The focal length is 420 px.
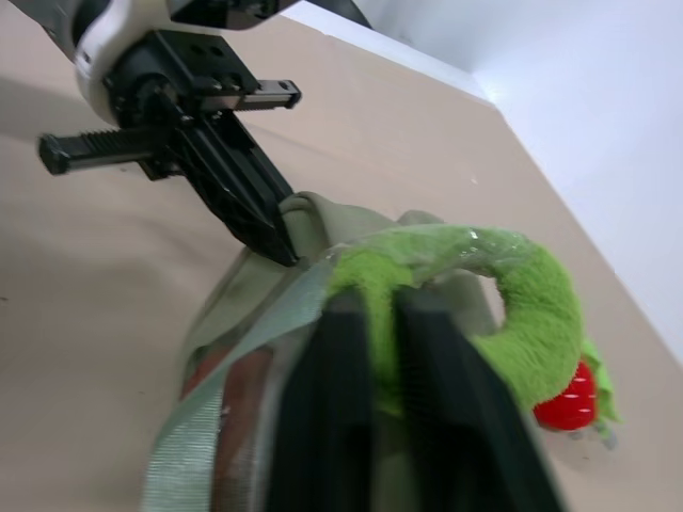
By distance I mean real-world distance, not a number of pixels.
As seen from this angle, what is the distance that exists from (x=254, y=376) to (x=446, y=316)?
4.8cm

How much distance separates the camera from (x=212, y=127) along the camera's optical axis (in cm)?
17.7

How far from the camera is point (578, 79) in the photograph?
0.68 m

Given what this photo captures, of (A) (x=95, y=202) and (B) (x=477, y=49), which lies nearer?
(A) (x=95, y=202)

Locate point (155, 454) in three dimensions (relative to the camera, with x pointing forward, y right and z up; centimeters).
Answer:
(10.1, -4.4, -4.8)

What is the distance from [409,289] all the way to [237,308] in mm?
102

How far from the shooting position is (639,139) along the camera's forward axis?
605mm

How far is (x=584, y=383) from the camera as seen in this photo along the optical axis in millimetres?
337

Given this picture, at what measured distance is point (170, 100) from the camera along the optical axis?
0.16m

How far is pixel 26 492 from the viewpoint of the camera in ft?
0.58

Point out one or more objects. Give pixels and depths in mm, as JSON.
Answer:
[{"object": "plush", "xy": [533, 309], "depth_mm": 106}]

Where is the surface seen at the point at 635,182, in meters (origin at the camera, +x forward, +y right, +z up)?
(0.605, 0.437, 0.107)

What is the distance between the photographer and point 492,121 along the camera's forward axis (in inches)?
30.89

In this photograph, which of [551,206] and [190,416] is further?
[551,206]

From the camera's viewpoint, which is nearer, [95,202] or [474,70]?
[95,202]

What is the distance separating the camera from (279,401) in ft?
0.24

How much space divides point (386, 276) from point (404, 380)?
26 mm

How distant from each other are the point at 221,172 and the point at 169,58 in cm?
4.7
